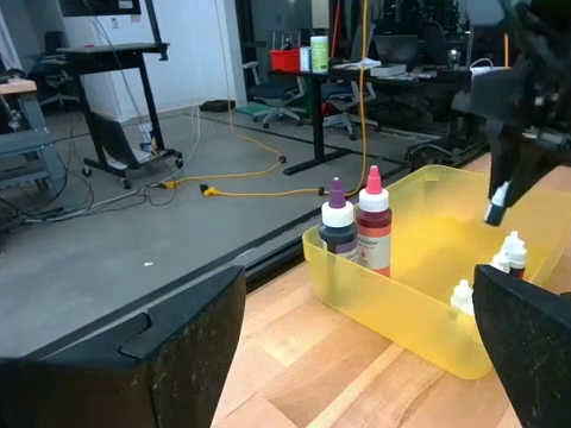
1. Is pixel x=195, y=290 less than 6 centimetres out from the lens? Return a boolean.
False
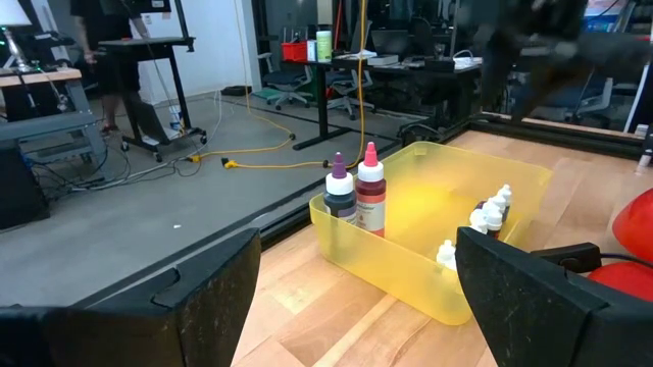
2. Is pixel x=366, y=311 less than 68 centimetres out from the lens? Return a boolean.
True
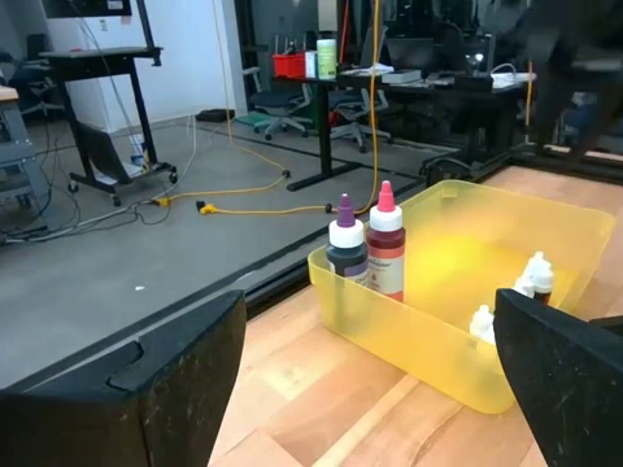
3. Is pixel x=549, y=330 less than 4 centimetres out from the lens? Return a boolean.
False
